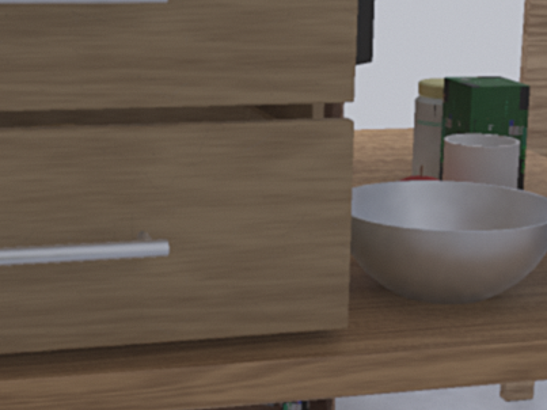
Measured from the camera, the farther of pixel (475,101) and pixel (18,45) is pixel (475,101).
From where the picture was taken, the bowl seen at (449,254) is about 39 inches away.
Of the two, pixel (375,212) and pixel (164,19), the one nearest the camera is pixel (164,19).
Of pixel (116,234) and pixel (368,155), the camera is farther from pixel (368,155).
